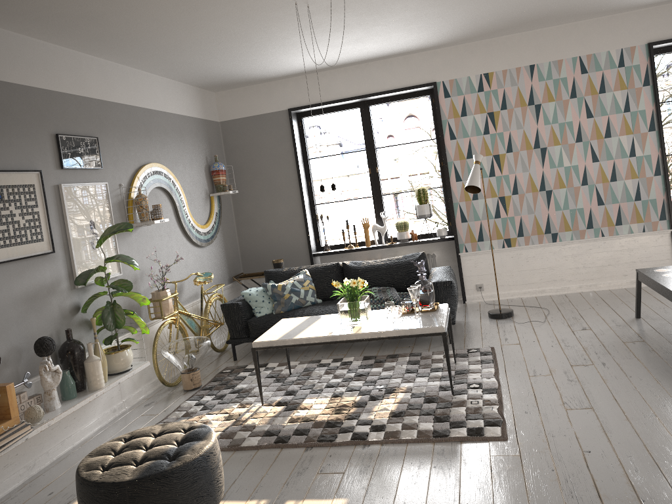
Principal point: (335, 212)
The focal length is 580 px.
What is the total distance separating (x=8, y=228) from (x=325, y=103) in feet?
13.4

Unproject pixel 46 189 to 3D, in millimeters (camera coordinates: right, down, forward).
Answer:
(-2128, -169, 4274)

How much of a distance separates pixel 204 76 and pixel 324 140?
32571mm

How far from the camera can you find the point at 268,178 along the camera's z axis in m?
7.34

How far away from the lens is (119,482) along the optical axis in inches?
108

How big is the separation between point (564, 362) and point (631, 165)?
2.99m

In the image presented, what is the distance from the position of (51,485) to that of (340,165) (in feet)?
117

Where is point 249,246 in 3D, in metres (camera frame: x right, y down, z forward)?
(-1.12, 0.44, 7.47)

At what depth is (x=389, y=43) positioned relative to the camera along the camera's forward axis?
6.15 m

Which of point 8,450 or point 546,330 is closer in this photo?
point 8,450

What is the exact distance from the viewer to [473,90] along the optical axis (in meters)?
6.71

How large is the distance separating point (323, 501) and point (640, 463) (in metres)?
1.59

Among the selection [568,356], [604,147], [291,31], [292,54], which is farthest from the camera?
[604,147]

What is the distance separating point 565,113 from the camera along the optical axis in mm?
6502

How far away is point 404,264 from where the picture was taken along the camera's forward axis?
19.4 ft

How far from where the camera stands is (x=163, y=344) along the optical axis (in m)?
5.50

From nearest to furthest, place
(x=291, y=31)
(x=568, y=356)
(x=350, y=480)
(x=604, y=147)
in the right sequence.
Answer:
(x=350, y=480) → (x=568, y=356) → (x=291, y=31) → (x=604, y=147)

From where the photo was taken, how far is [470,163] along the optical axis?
22.2ft

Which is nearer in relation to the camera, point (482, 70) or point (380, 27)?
point (380, 27)

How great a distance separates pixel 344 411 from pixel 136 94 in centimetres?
359

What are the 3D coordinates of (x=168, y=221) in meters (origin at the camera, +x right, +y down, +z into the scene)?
(-1.55, 0.08, 5.37)

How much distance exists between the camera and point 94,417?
4.44m

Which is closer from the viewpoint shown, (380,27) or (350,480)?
(350,480)
